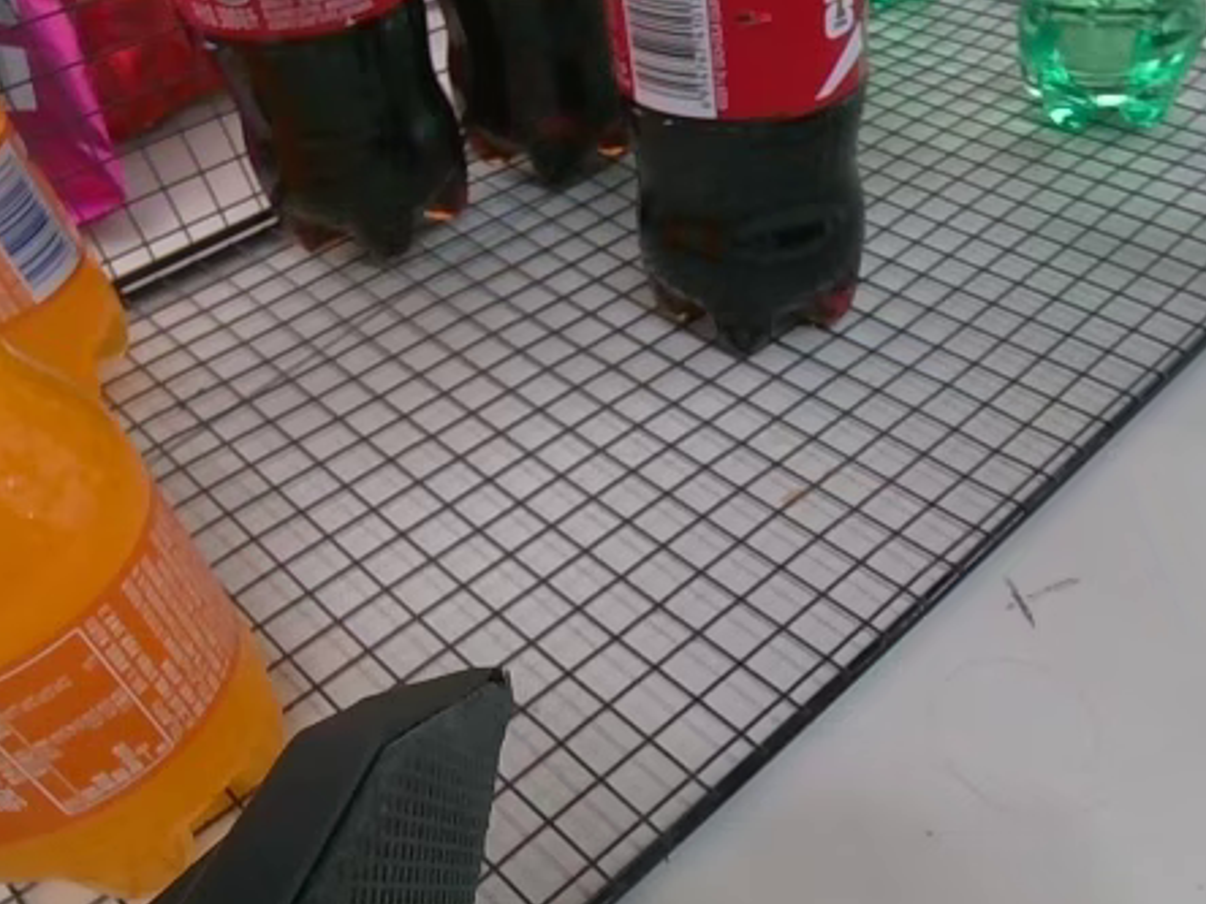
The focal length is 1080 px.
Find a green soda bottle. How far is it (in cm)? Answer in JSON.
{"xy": [1112, 17], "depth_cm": 32.6}
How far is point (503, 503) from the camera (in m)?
0.259
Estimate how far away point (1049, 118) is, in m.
0.367
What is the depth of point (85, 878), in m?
0.189
